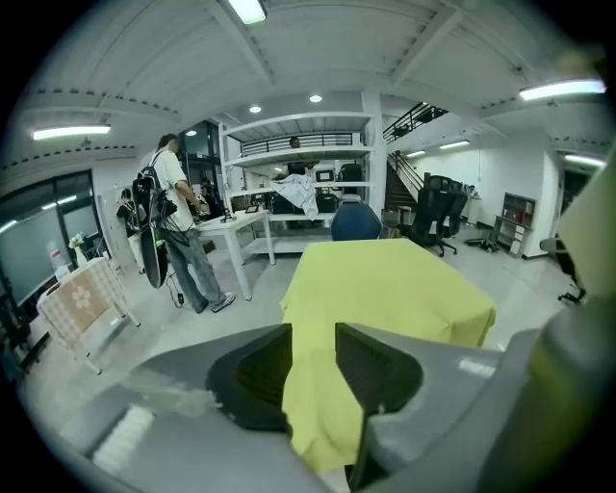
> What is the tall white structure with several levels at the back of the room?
A shelving rack
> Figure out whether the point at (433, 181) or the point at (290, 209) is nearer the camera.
The point at (433, 181).
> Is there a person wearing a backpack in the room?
Yes, on the left.
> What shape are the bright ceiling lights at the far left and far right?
They are long and narrow, like bars.
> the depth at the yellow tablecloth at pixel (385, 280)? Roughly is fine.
0.5 metres.
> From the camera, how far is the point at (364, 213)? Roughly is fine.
1.2 metres.
